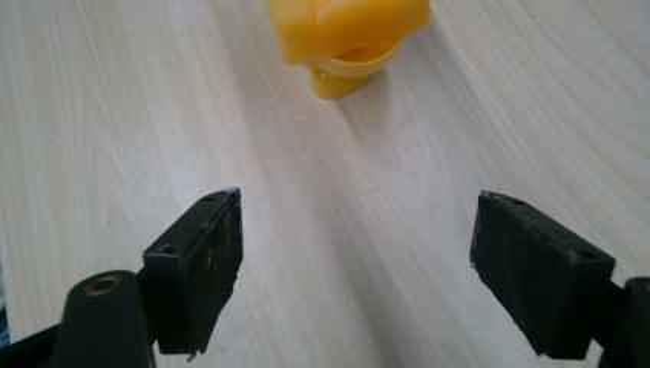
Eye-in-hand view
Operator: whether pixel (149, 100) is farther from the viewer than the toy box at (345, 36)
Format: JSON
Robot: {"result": true}
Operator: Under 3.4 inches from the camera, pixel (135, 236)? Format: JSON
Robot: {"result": false}
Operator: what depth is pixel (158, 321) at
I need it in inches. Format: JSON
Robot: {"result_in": 2.7}
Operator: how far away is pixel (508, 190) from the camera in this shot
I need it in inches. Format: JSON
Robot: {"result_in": 7.5}
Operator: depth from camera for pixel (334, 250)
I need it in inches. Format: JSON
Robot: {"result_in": 7.3}
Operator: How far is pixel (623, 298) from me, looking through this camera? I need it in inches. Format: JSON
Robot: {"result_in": 2.4}
